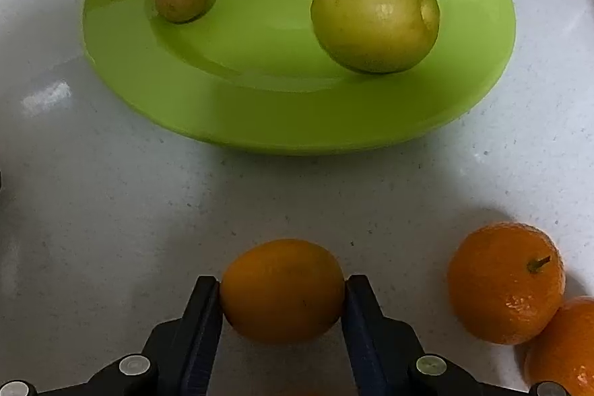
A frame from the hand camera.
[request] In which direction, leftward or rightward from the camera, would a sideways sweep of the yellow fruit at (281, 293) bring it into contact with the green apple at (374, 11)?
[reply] rightward
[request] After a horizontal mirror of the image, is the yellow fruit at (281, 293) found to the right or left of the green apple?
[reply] right
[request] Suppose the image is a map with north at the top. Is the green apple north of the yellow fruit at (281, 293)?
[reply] yes
